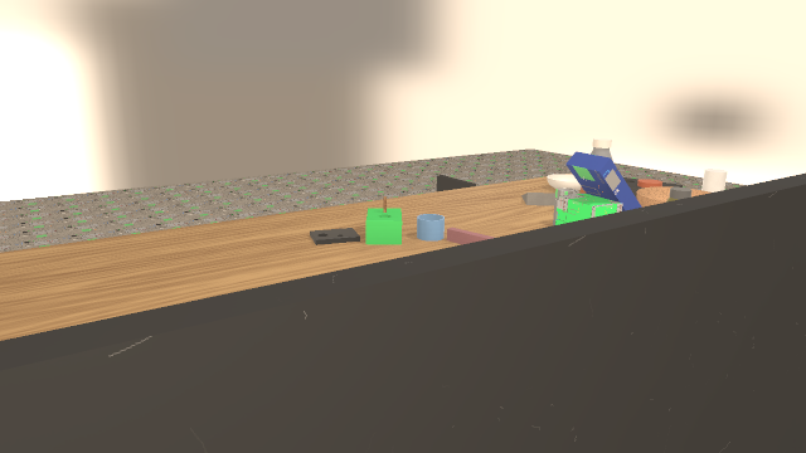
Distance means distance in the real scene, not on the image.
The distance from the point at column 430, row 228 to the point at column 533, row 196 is 34 centimetres.
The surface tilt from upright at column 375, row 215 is 89 degrees.
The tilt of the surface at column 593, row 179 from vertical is 45 degrees.
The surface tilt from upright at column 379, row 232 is 0 degrees.
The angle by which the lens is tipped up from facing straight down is 74 degrees.
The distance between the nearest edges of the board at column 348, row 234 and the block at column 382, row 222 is 1 centimetre.
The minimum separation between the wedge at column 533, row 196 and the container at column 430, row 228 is 30 centimetres.
